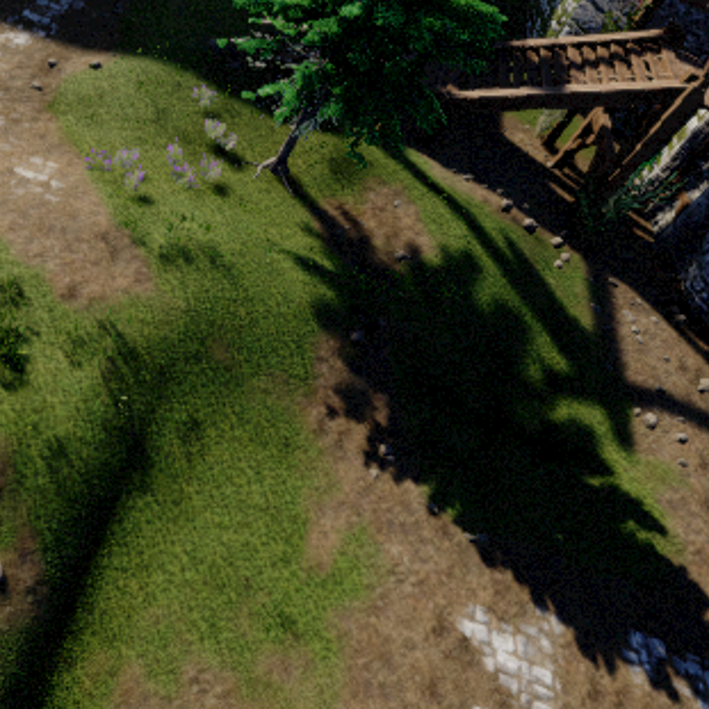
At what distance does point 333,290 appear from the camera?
16420 millimetres

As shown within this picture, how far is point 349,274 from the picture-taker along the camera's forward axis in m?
16.9

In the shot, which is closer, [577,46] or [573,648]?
[573,648]

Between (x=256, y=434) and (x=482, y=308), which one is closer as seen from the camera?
(x=256, y=434)

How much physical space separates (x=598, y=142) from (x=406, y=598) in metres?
15.1

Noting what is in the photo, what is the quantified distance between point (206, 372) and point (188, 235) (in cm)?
308

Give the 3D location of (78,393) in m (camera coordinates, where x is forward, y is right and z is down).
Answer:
(12.30, -4.81, 0.64)

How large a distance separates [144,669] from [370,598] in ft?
13.2

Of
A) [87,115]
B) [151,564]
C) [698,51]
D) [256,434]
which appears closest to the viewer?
[151,564]

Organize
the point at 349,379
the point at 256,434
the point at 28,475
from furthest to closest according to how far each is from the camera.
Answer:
the point at 349,379
the point at 256,434
the point at 28,475

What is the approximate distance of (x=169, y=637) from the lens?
39.1ft

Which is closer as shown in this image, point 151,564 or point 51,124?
point 151,564

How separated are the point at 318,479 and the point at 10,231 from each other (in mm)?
7797

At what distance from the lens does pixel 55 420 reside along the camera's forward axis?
11819 millimetres

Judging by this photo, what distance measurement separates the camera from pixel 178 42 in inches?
736

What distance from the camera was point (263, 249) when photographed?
16170mm

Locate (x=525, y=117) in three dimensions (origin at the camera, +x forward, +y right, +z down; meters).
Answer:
(26.86, 6.07, -8.78)

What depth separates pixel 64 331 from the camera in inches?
506

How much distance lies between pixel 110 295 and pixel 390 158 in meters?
9.30

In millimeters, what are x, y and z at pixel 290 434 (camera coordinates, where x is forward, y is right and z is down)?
(14755, -1360, 1464)

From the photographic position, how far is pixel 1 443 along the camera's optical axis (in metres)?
11.0

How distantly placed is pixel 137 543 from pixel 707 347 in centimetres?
1580

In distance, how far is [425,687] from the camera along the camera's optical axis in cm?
1310
